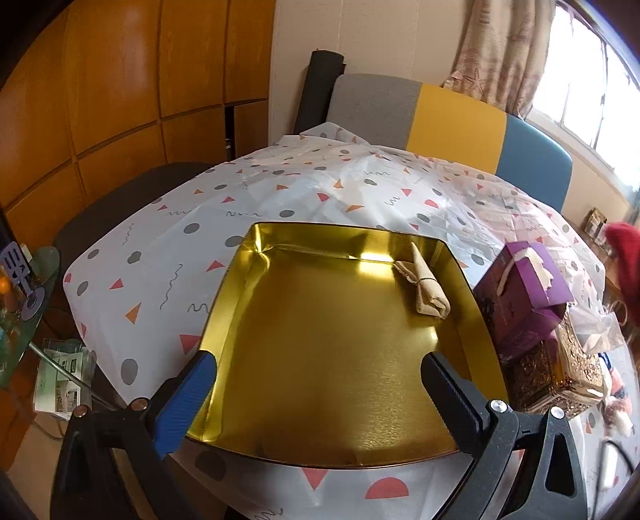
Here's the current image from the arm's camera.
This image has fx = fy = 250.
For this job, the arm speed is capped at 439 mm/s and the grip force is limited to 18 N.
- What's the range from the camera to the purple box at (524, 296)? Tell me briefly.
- Close to 0.169 m.
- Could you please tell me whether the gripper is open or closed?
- It is open.
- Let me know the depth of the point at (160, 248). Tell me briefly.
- Its depth is about 0.351 m.
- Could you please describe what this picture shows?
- A robot gripper reaches toward a shiny gold tray on a patterned cloth, with a beige cloth in the tray, a purple box beside it and a padded headboard behind.
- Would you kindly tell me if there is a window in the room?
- Yes, there is.
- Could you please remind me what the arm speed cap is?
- 439 mm/s
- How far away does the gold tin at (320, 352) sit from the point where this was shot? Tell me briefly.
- It's roughly 0.244 m from the lens.
